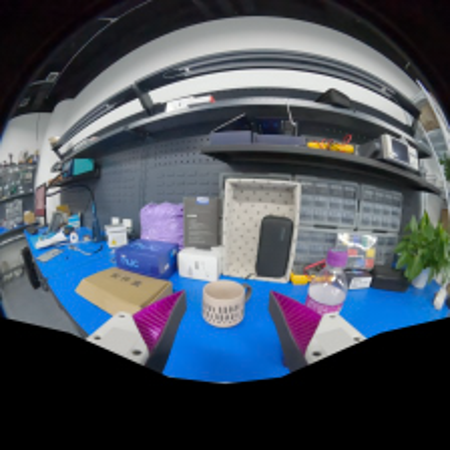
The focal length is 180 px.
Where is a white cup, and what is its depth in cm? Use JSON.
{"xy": [223, 304], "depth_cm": 33.5}
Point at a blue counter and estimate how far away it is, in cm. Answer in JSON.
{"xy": [242, 352], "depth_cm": 27.8}
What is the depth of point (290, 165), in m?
0.749
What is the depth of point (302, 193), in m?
0.600
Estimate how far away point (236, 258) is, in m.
0.688
